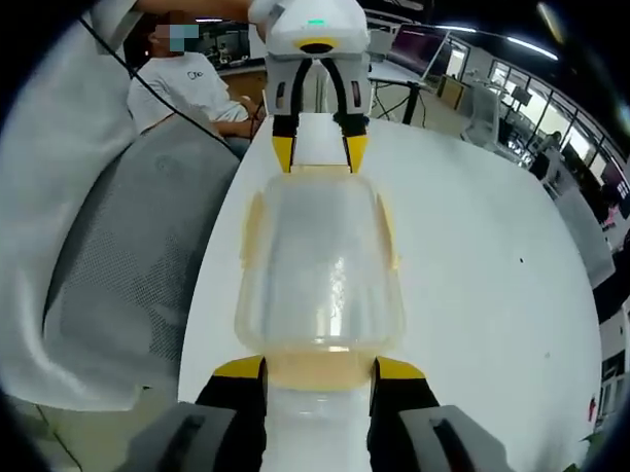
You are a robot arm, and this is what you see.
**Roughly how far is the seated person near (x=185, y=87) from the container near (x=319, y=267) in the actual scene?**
958 mm

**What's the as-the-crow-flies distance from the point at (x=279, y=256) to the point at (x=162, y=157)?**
259 mm

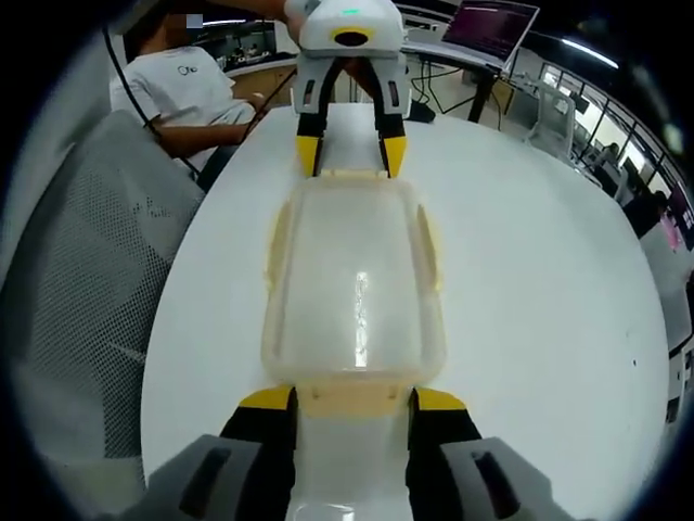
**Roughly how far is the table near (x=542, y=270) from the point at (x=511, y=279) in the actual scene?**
54 mm

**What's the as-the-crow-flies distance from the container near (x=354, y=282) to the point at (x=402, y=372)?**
68 mm

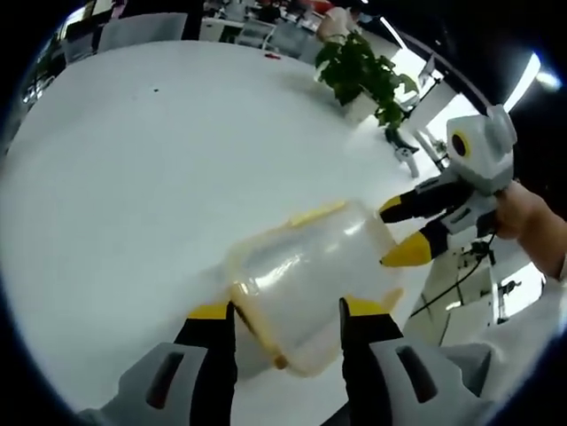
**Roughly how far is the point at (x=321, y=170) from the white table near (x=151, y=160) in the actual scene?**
270 mm

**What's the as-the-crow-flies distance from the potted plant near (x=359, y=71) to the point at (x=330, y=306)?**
573 mm

